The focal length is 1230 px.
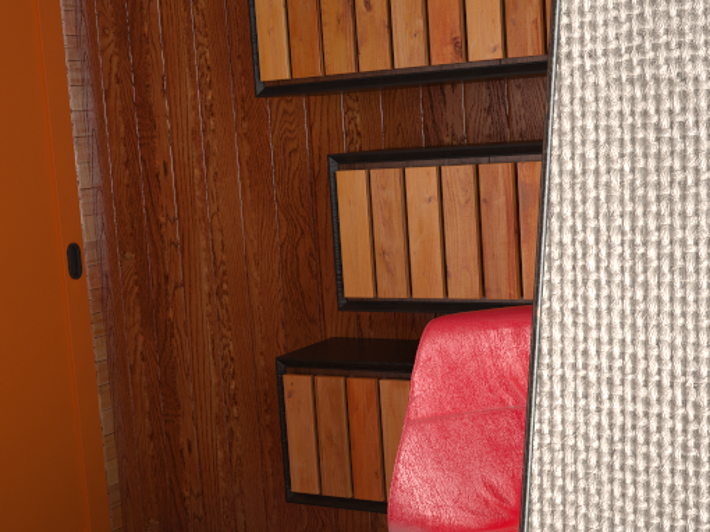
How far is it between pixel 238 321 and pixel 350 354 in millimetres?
551

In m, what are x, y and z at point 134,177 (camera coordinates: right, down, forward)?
(-0.67, -0.27, 3.72)

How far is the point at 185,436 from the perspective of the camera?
376 cm

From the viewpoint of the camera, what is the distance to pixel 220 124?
354 cm

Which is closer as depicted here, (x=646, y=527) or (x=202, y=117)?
(x=646, y=527)

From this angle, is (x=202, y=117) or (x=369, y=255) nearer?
(x=369, y=255)

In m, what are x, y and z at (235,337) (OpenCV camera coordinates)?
(-0.35, 0.21, 3.62)

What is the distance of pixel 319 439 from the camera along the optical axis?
313cm

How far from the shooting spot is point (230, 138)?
11.6ft

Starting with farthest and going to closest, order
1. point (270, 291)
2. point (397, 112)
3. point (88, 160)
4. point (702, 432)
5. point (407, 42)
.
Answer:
point (88, 160) → point (270, 291) → point (397, 112) → point (407, 42) → point (702, 432)

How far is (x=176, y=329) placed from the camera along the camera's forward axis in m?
3.72

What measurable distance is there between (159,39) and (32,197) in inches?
23.3

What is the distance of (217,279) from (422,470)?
179 centimetres

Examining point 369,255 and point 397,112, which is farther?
point 397,112

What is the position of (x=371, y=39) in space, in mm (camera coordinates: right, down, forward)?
(37, -530, 2915)

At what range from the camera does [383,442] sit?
3.04 metres

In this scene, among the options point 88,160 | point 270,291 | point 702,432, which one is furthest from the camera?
point 88,160

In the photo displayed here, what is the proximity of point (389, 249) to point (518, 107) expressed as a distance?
0.50 m

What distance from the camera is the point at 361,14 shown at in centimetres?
292

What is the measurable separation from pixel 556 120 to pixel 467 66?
2.57 meters

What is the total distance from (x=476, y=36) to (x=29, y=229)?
1.53 meters

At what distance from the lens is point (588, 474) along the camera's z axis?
1.00 feet

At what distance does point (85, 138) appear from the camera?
3.80 metres
